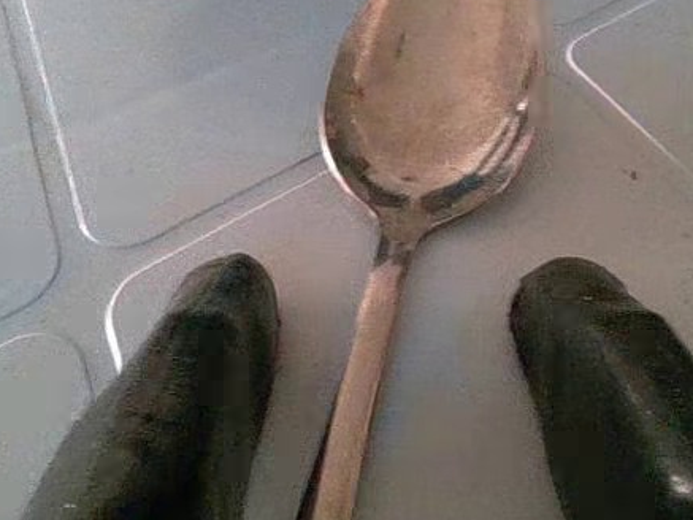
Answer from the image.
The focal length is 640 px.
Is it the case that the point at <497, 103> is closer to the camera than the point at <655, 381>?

nope

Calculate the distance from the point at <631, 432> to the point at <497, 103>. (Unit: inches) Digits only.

2.7

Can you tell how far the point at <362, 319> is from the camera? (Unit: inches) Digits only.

4.1

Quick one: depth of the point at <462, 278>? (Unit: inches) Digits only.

4.2

